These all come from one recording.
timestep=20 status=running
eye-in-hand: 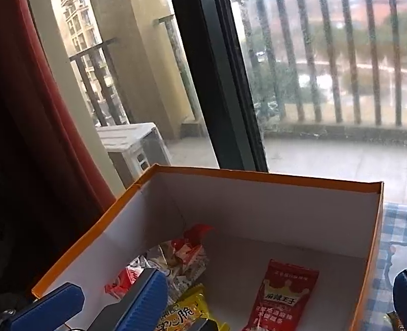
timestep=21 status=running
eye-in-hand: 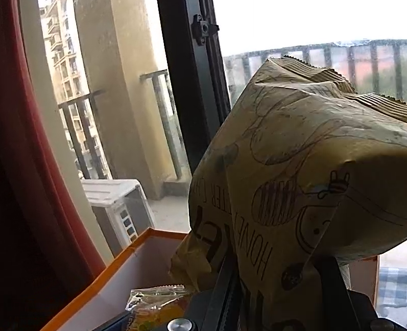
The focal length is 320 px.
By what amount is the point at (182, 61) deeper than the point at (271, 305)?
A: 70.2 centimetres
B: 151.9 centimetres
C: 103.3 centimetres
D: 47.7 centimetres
D
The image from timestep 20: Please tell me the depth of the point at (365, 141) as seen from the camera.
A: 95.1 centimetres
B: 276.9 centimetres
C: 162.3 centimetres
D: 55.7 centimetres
D
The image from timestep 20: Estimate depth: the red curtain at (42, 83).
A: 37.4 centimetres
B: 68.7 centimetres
B
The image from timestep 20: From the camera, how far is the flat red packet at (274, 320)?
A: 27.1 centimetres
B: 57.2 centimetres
A
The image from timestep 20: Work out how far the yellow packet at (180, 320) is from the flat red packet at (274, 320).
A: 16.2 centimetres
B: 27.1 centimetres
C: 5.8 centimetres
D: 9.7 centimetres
D
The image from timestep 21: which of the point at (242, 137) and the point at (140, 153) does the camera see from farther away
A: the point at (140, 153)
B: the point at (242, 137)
A
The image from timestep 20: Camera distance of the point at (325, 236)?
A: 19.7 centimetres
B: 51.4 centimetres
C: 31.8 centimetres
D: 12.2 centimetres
C
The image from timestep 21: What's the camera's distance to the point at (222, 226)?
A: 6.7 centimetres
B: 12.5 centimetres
B
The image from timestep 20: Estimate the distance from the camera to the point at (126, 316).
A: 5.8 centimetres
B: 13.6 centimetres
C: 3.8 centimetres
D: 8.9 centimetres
D
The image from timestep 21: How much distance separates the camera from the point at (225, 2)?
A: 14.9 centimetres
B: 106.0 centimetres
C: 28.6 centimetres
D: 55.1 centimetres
D
